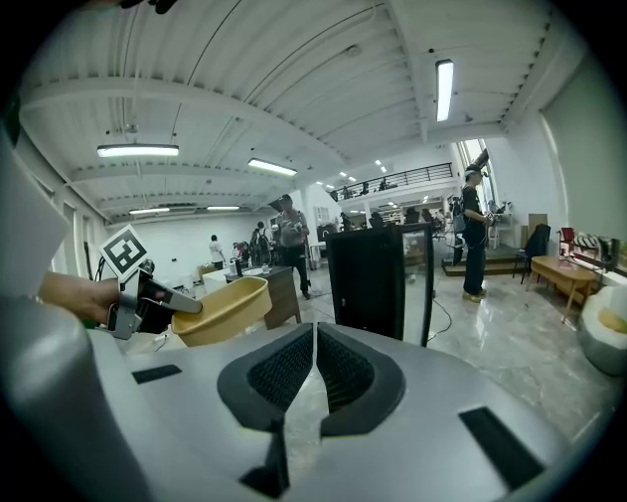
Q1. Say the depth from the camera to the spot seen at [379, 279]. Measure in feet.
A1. approx. 2.6 feet

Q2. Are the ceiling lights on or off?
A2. The ceiling lights are on.

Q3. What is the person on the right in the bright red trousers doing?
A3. The person on the right is standing, but their trousers are dark, not bright red.

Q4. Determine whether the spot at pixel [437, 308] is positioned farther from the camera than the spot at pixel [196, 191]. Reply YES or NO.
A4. NO

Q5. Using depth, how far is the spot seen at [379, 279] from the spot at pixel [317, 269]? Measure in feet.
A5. approx. 12.1 feet

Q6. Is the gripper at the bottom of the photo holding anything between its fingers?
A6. No, there is nothing between its fingers.

